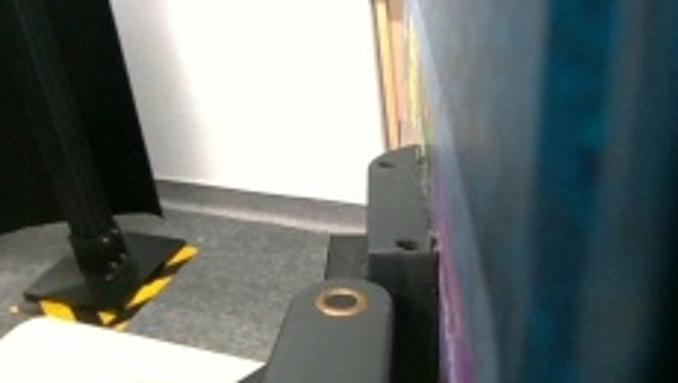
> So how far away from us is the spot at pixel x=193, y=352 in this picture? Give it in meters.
I'd estimate 0.59 m.
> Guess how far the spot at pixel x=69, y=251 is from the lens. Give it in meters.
About 1.85 m from the camera.
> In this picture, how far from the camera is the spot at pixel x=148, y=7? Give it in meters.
Its depth is about 1.67 m.
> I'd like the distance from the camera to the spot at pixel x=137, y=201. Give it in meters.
Depth: 1.70 m.
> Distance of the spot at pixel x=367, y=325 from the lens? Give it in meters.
The depth is 0.08 m.
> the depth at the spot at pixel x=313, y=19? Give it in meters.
1.50 m or so.
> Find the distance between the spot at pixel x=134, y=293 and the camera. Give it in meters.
Looks like 1.64 m.
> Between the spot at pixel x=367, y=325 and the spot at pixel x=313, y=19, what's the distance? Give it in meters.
About 1.49 m, straight-line.
